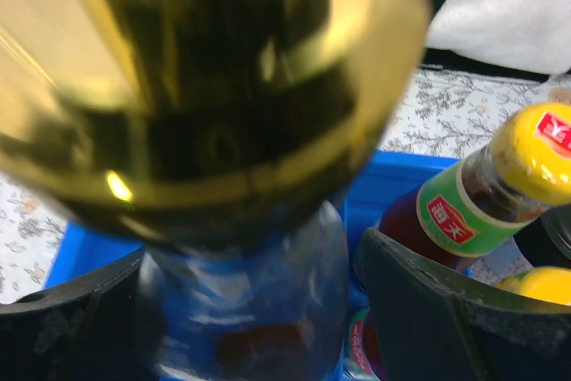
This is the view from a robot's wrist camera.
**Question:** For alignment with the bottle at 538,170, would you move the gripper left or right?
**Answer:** right

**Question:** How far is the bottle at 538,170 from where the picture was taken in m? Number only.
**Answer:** 0.102

